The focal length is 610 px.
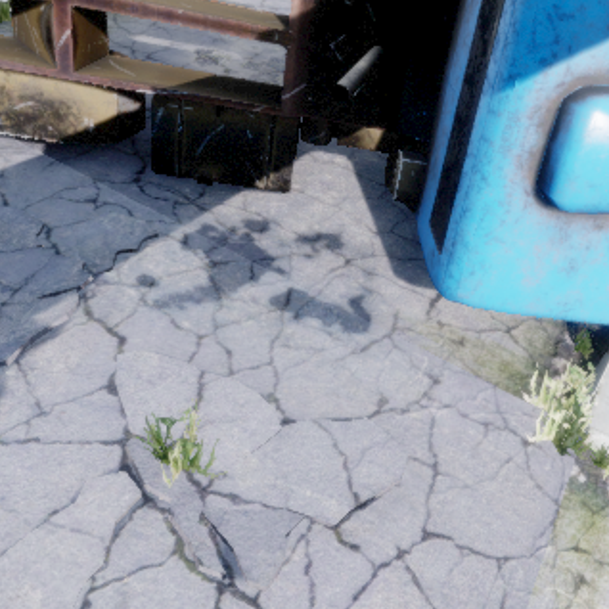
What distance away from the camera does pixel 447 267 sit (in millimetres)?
4543

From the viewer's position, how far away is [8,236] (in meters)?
5.53

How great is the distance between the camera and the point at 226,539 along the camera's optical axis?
369 cm

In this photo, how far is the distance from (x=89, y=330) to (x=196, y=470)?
57.6 inches

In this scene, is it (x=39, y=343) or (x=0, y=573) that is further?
(x=39, y=343)

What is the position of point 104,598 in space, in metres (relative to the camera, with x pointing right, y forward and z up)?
(-0.99, 3.47, -1.50)

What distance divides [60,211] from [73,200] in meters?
0.21

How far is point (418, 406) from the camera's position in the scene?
4.56 metres

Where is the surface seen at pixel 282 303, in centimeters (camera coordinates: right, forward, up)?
(-14, 526, 2)

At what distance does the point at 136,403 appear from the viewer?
4.36 meters

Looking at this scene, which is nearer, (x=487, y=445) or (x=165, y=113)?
(x=487, y=445)

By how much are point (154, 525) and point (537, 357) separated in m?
3.22

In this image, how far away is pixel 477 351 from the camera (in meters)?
5.05

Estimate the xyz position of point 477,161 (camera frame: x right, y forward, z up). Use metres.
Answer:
(1.21, 4.05, 0.99)

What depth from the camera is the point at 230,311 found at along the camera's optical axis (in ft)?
16.9

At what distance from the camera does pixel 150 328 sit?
4922mm

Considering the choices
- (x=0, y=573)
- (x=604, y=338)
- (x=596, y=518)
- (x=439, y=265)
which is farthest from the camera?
(x=604, y=338)

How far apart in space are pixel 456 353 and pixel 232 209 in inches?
104

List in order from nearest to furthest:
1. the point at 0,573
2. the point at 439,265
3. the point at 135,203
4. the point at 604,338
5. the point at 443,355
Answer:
the point at 0,573
the point at 439,265
the point at 443,355
the point at 604,338
the point at 135,203

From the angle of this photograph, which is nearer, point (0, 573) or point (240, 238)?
point (0, 573)

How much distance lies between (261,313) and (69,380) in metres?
1.44

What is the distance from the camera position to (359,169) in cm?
710

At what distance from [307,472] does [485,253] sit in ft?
6.34
